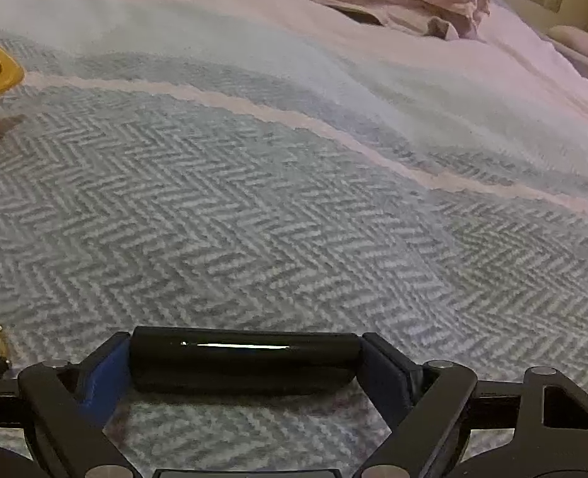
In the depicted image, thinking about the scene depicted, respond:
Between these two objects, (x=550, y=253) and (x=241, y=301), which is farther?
(x=550, y=253)

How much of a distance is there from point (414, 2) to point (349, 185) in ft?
2.00

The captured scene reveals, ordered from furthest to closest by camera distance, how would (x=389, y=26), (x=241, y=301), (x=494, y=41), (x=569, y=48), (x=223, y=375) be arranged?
(x=569, y=48) > (x=494, y=41) > (x=389, y=26) > (x=241, y=301) > (x=223, y=375)

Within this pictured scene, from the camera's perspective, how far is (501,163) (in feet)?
1.11

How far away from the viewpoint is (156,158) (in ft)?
0.77

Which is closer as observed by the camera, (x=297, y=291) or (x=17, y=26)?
(x=297, y=291)

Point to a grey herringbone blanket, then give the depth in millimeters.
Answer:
(311,196), 235 millimeters

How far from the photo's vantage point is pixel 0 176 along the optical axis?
210 mm

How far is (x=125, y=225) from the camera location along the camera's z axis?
19.9cm

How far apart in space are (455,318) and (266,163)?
125mm

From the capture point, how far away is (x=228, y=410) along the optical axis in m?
0.15

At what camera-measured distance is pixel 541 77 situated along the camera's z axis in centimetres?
68.5

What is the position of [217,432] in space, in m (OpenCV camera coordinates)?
(-0.024, 0.063, 0.142)

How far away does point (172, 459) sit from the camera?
0.434 feet

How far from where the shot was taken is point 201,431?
0.14 meters

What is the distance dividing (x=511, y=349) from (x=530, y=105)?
39.1cm

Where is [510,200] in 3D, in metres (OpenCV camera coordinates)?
(0.143, -0.024, 0.287)

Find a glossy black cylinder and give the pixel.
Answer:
[245, 354]
